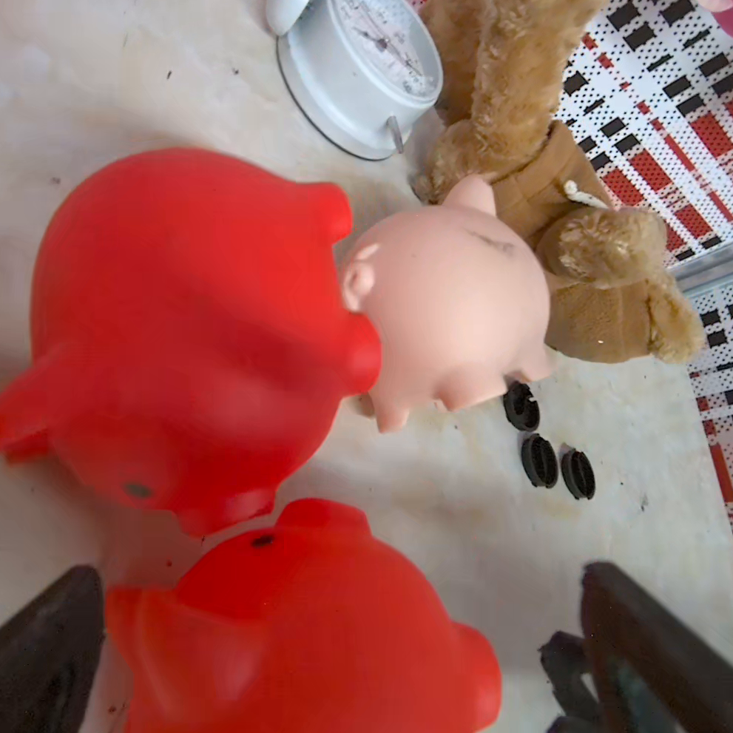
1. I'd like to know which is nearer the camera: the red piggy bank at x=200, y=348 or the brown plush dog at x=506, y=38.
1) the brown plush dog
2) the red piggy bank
2
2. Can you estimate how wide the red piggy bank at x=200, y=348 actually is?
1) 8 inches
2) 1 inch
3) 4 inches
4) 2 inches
3
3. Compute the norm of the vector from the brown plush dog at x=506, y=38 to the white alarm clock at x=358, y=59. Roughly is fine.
4 inches
